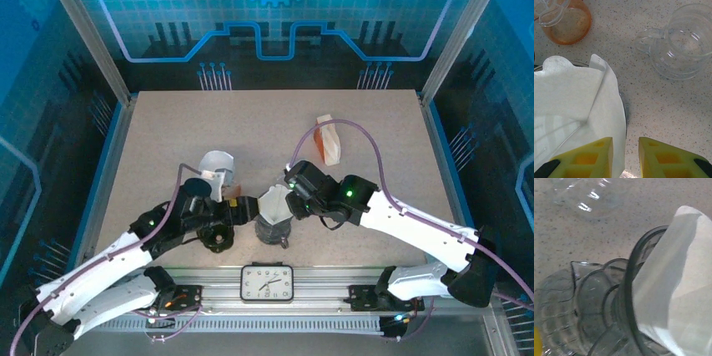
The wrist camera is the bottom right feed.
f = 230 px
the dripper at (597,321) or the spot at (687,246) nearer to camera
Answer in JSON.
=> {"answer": "spot at (687,246)"}
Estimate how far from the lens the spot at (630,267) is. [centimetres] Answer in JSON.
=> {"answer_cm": 13.1}
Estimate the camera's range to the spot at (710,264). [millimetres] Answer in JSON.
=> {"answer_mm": 150}
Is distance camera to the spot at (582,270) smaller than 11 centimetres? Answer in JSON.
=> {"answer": false}
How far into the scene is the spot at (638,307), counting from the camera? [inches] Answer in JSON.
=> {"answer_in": 5.1}
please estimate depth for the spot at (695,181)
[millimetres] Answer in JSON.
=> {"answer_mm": 534}
